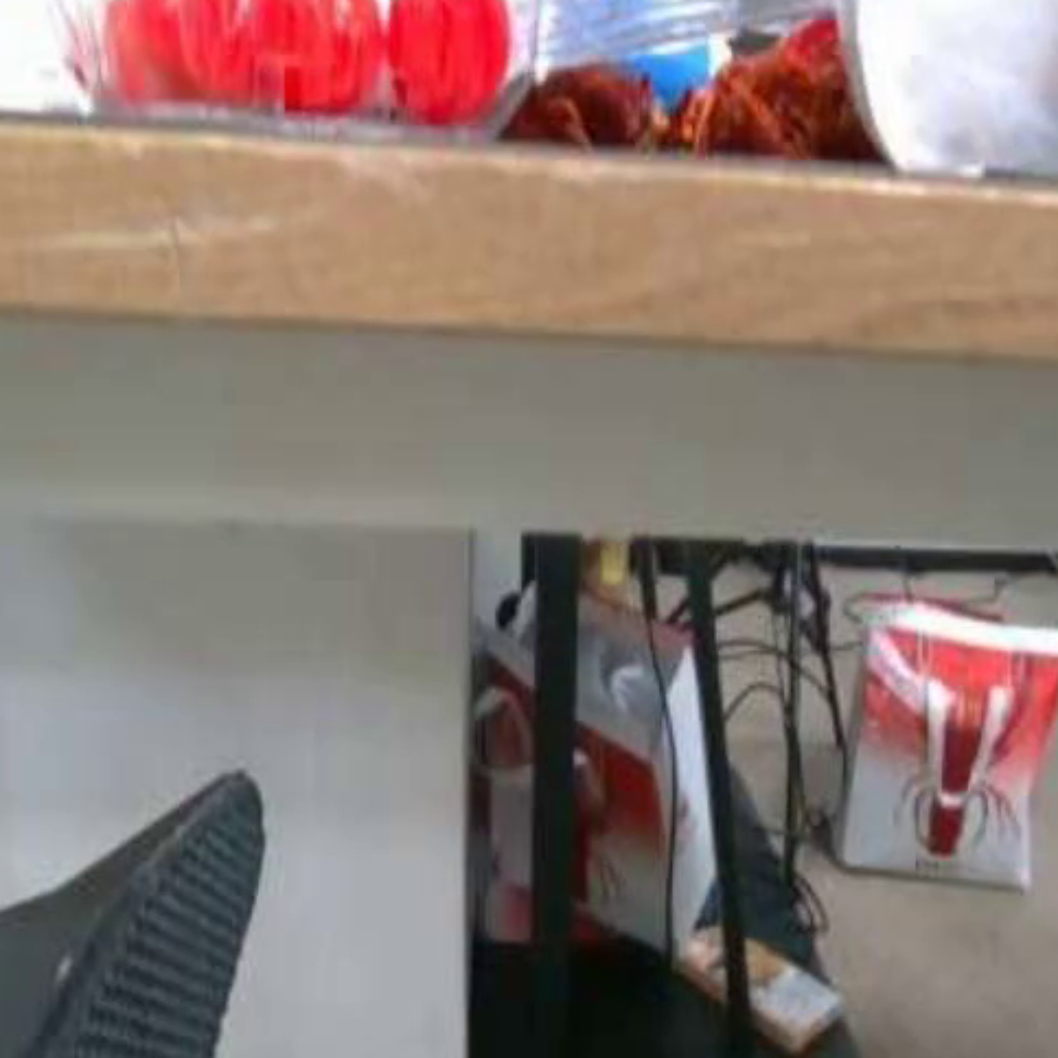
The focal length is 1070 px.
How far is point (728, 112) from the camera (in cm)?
42.1
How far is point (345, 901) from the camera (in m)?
0.92
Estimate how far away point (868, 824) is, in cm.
162.8
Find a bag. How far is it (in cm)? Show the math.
Position in the image: (962, 693)
Opposite edges: (853, 729), (1044, 755)
Size in the image = √((1044 − 853)² + (755 − 729)²) = 193 px
True size ≈ 27.7 cm
Distance from the camera = focal length × true size / size in the image = 1070 × 27.7 / 193 = 153.6 cm
